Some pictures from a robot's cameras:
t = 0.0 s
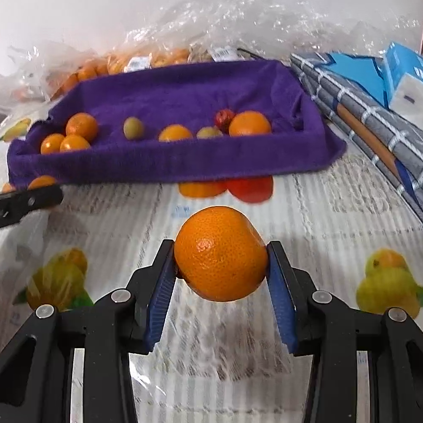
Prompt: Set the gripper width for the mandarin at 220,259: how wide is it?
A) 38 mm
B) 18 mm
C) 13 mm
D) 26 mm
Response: A

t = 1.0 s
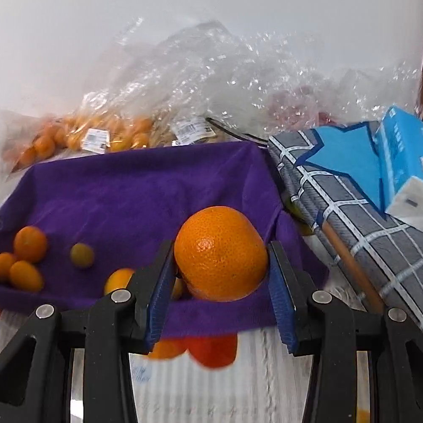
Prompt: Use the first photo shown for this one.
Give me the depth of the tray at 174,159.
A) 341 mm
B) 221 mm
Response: B

